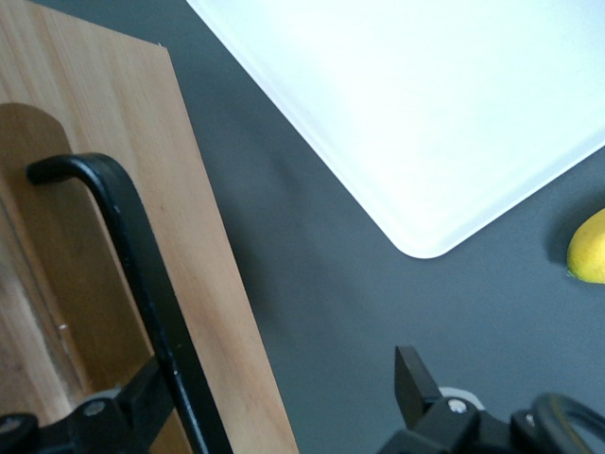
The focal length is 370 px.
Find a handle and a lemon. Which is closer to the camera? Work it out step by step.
Handle: pixel (141, 273), depth ≈ 11.4 cm
Lemon: pixel (592, 248), depth ≈ 28.1 cm
Comparison: 11.4 < 28.1
Answer: handle
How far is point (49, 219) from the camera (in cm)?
12.6
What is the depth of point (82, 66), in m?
0.158
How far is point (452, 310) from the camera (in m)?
0.367
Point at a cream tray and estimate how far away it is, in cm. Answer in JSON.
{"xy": [424, 95], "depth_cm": 32.1}
